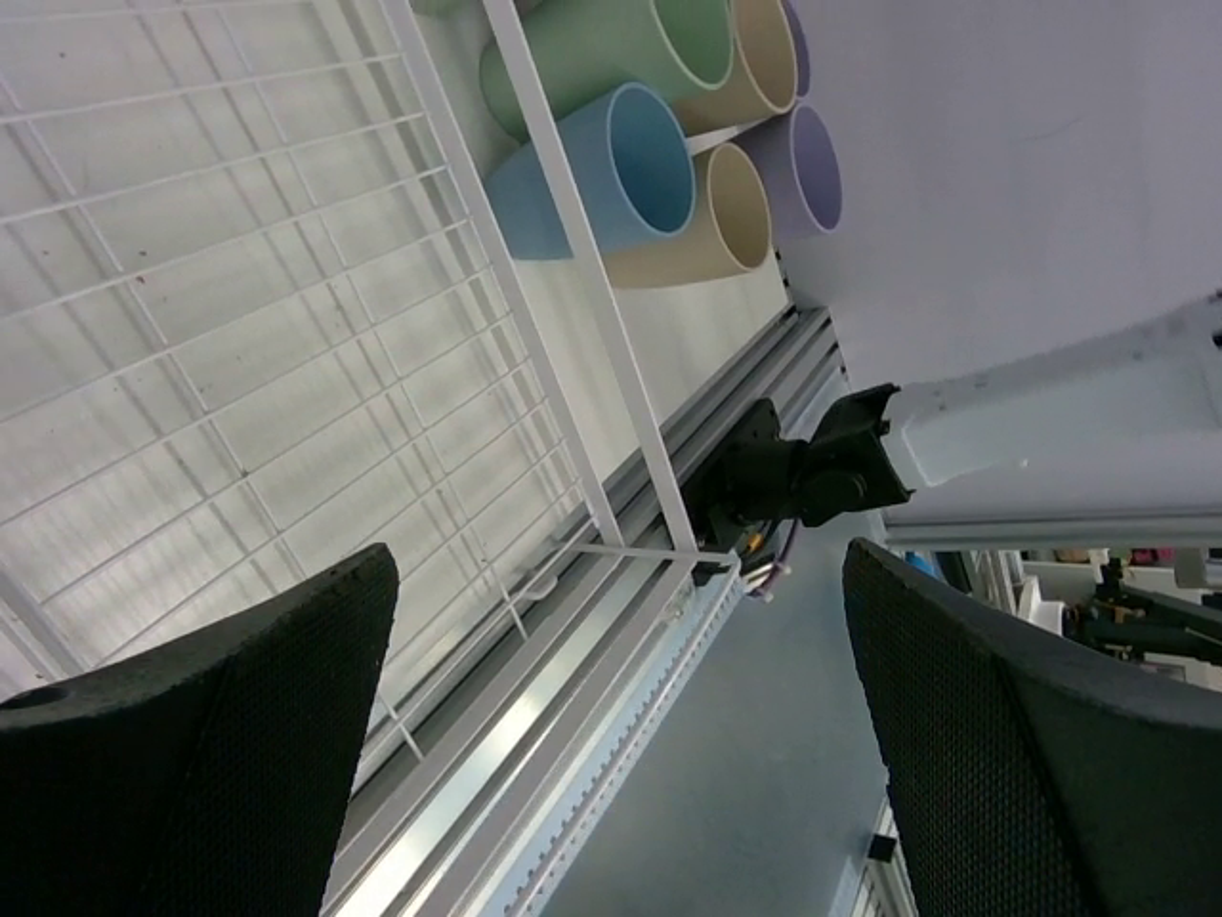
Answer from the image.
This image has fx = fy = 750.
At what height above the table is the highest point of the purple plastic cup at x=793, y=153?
About 12.9cm

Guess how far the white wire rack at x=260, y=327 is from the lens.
About 31.9cm

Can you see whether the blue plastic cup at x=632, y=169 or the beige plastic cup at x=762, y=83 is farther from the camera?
The beige plastic cup

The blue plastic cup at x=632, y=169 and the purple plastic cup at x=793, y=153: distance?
About 11.8cm

